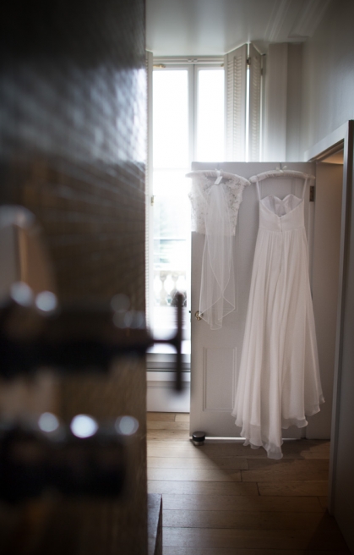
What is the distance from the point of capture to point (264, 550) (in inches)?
72.9

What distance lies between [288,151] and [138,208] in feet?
9.88

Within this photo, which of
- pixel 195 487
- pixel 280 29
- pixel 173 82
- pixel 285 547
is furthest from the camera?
pixel 173 82

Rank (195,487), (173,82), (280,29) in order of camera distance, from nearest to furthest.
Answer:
(195,487)
(280,29)
(173,82)

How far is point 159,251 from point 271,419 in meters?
1.45

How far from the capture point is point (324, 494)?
7.42ft

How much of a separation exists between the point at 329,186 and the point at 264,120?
0.78m

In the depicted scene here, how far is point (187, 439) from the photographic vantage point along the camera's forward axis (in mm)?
2897

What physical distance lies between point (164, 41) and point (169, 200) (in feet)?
3.50

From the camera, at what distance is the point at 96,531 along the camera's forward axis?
21 cm

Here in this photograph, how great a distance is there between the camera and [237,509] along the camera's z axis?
2.14 m

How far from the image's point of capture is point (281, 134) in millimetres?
3129

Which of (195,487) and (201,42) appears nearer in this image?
(195,487)

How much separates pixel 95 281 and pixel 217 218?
8.28 ft

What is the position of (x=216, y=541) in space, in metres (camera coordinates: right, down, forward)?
(0.17, 1.14, 1.91)

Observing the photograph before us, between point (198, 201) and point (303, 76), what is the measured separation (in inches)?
45.7

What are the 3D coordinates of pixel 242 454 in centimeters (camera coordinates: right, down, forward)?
(40, 108, 269)

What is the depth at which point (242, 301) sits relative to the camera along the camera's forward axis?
9.24ft

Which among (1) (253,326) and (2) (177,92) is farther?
(2) (177,92)

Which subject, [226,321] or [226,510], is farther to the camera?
[226,321]

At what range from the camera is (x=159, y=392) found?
10.9ft

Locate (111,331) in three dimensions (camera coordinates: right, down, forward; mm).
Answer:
(-34, 28, 234)

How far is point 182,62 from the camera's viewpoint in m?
3.27
